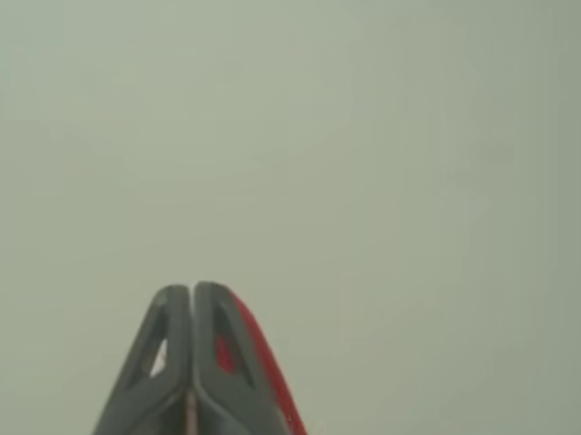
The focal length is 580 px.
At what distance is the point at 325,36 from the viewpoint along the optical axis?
1.826 feet

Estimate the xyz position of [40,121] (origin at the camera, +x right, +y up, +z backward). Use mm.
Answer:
(-267, 104, -601)

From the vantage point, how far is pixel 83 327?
595 mm

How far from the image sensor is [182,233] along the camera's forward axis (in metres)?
0.577

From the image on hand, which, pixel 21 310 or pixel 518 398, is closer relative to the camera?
pixel 518 398

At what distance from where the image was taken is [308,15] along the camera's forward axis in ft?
1.833

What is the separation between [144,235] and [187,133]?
0.367ft

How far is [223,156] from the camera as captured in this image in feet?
1.869

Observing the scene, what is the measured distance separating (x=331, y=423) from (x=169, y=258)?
0.235 m

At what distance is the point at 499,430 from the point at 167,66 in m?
0.470

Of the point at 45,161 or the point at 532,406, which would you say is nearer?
the point at 532,406

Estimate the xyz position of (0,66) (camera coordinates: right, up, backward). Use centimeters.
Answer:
(-31.3, 16.5, -60.7)

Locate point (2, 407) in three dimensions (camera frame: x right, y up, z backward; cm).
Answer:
(-33.4, -22.0, -61.3)

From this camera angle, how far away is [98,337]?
0.589 meters

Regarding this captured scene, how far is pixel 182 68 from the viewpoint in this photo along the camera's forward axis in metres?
0.576

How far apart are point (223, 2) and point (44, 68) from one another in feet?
0.662

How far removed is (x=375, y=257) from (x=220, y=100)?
213 mm

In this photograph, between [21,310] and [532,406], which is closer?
[532,406]

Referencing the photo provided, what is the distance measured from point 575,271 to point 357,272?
189 millimetres

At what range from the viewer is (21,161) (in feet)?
1.986

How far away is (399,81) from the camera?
1.832 feet
